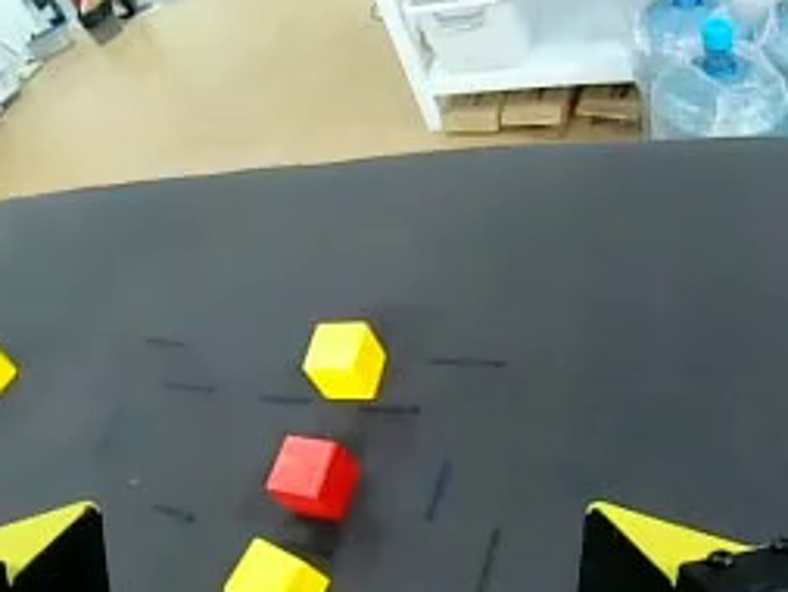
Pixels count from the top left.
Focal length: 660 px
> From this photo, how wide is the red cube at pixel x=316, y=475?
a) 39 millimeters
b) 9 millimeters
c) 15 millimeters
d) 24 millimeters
a)
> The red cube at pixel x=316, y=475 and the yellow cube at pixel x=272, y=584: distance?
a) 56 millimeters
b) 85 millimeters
a)
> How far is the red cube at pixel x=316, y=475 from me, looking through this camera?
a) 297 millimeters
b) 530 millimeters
a)
